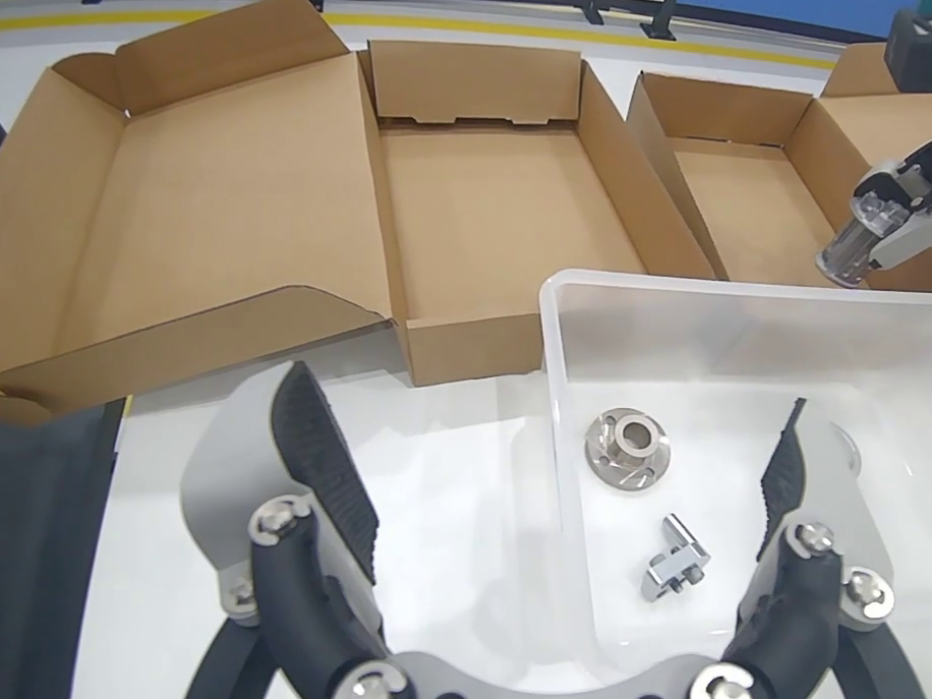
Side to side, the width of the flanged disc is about 6 cm.
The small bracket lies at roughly 28 cm from the camera.
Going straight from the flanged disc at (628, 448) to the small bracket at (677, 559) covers 7 cm.
